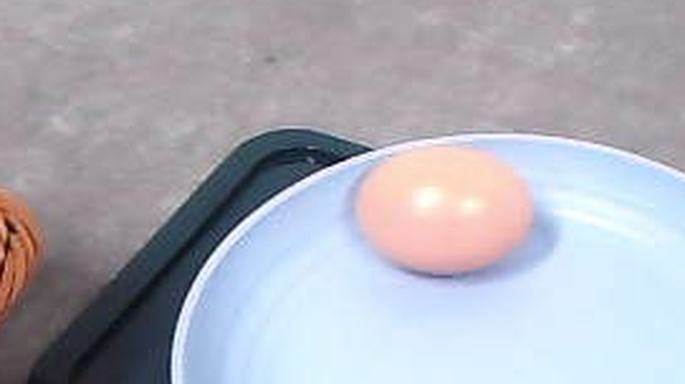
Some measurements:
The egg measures 5.7 centimetres across.
